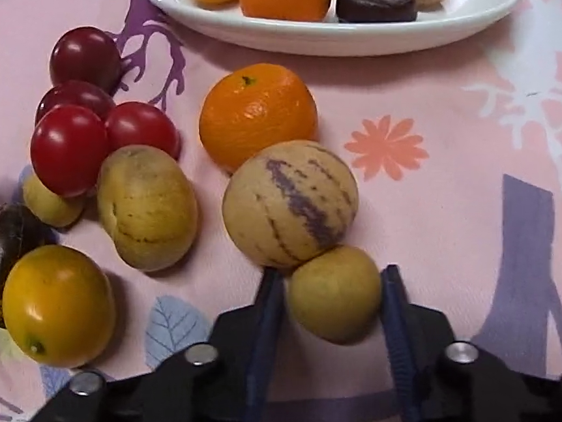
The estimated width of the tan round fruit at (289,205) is 4.1 cm.
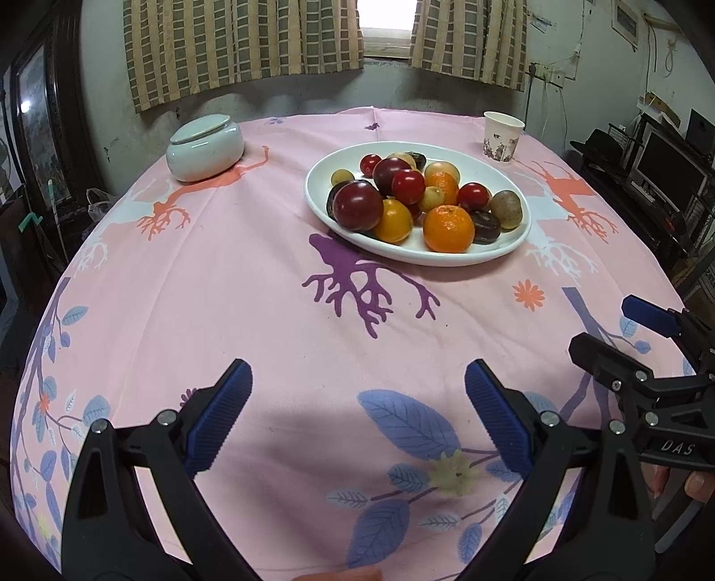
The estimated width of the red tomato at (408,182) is 3.0 cm.
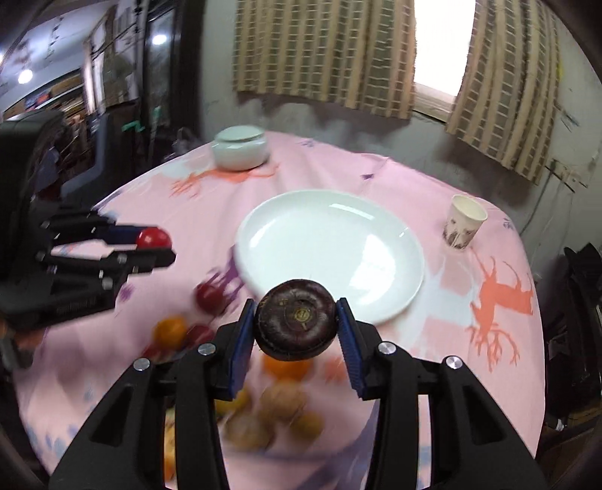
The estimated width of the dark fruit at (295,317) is 3.8 cm.
